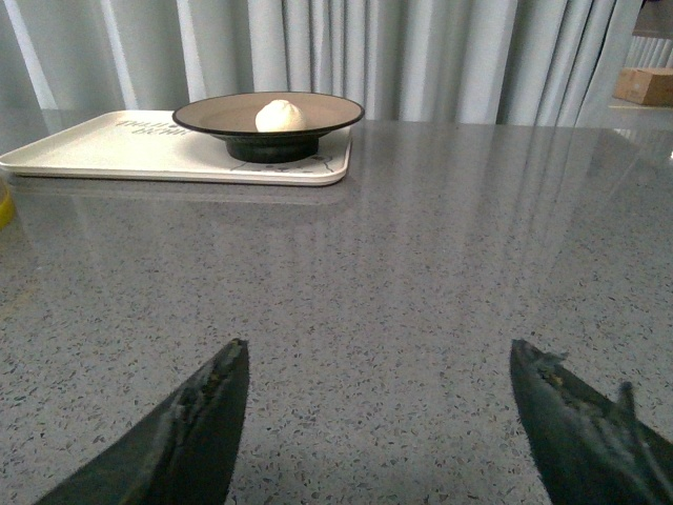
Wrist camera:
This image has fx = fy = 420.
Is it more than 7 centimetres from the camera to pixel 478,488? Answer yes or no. yes
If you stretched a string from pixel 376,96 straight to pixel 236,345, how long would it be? around 65.0 centimetres
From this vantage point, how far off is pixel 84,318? around 24.0 centimetres
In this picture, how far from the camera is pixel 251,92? around 71.3 centimetres
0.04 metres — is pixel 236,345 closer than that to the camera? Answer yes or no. no
